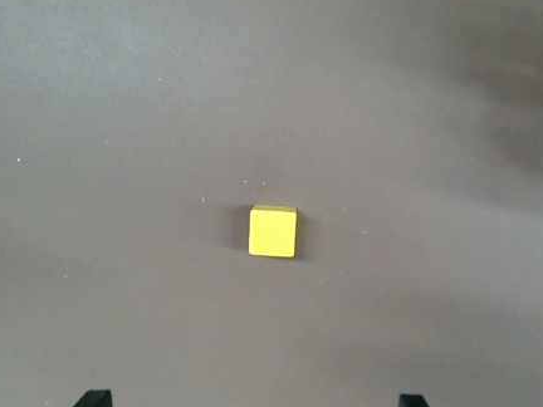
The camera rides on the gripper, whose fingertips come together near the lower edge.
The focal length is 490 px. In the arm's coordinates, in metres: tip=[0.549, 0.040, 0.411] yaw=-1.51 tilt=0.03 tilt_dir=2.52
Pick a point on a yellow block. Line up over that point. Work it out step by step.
Yellow block: at (273, 224)
Where the gripper would land: (285, 237)
Offset right in the image ≈ -0.012 m
Offset up in the image ≈ 0.014 m
Image right, in the arm's axes = (cos(yaw), sin(yaw)) = (cos(-1.51), sin(-1.51)) = (0.061, -0.998)
Image up, in the arm's axes = (-sin(yaw), cos(yaw)) = (0.998, 0.061)
Move = offset right * image right + offset up * image up = -0.012 * (0.061, -0.998) + 0.014 * (0.998, 0.061) = (0.013, 0.013) m
Target = tip + move = (0.549, 0.040) + (0.013, 0.013) = (0.562, 0.053) m
Distance to move = sqrt(0.013^2 + 0.013^2) = 0.018 m
Already lined up (within 0.02 m)? 0.018 < 0.02, so yes
